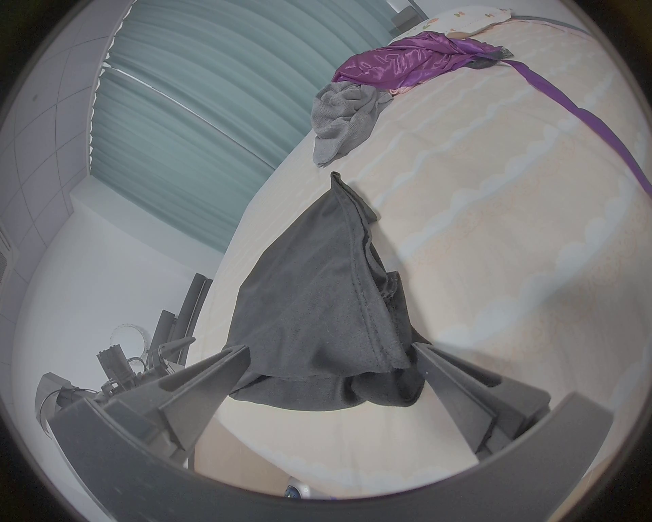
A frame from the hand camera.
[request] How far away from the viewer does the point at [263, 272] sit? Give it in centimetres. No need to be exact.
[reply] 27 centimeters.
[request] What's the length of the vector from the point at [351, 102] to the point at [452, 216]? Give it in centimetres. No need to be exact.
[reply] The distance is about 32 centimeters.
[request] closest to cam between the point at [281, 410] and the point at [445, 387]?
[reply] Looks like the point at [445, 387].
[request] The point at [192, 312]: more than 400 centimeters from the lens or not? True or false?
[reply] false
